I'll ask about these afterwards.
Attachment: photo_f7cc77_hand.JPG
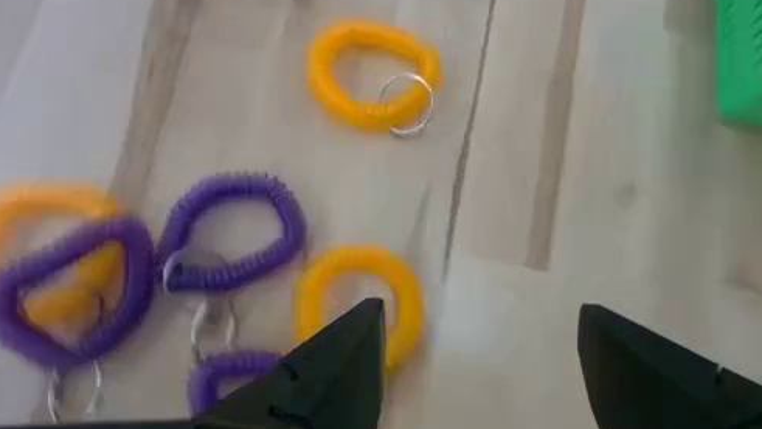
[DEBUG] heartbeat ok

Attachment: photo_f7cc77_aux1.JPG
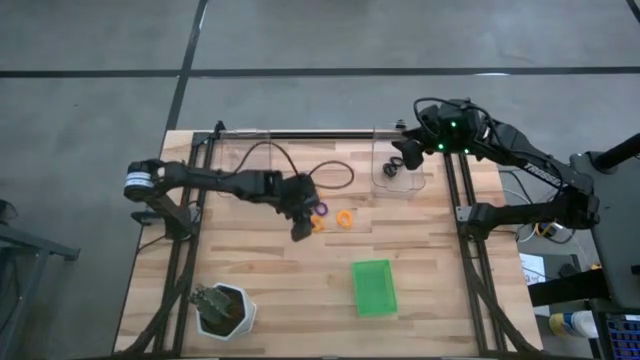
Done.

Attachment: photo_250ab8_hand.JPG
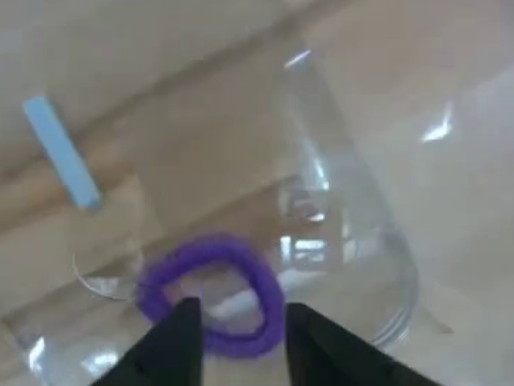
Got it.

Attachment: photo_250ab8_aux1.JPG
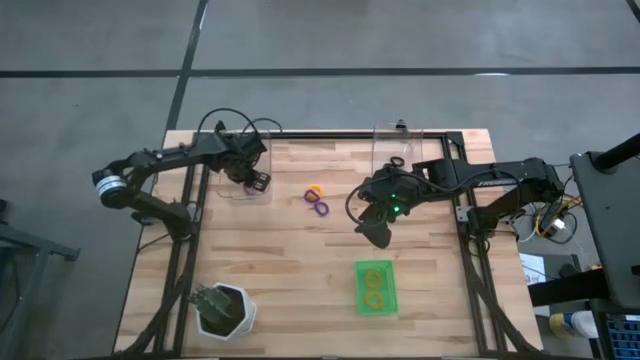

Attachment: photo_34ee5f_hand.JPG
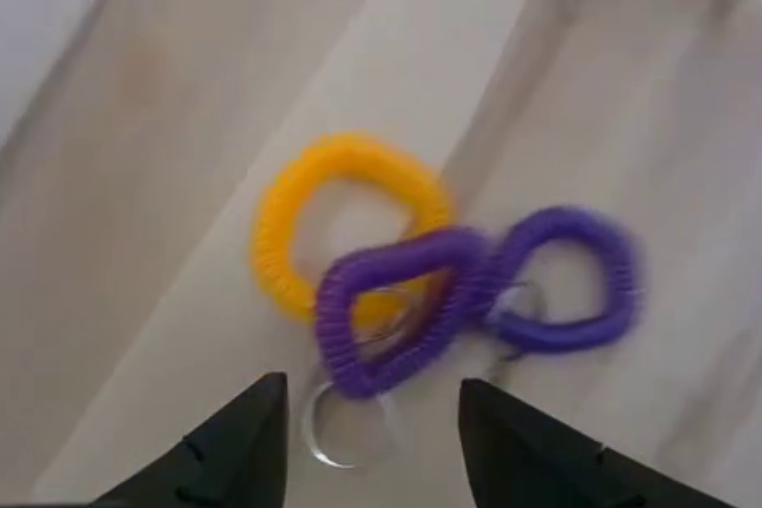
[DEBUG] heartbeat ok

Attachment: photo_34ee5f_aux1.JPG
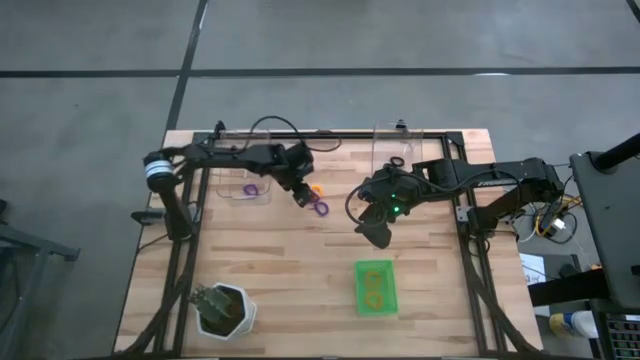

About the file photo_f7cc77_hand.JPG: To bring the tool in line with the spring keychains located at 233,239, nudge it left.
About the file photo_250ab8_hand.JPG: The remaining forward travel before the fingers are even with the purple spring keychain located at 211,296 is 62 mm.
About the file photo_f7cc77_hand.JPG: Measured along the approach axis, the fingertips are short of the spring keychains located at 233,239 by 82 mm.
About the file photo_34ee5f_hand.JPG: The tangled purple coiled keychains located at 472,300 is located 55 mm from the end effector's fingertips.
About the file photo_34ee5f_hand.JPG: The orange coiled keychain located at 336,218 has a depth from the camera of 149 mm.
